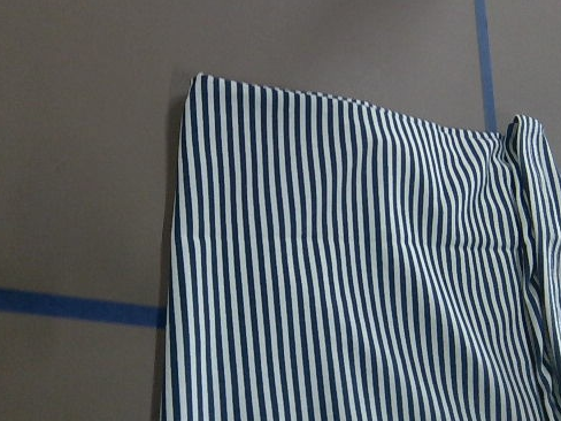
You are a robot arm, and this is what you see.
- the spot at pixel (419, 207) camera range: 12.5 in
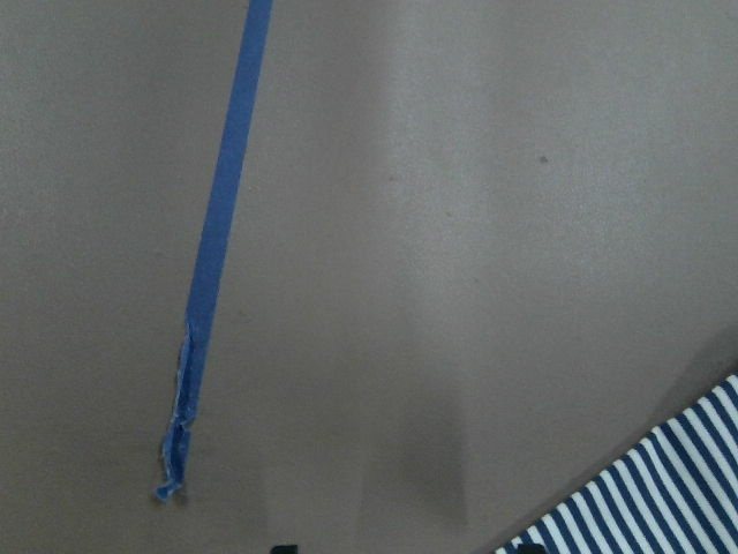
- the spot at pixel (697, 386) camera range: 7.6 in
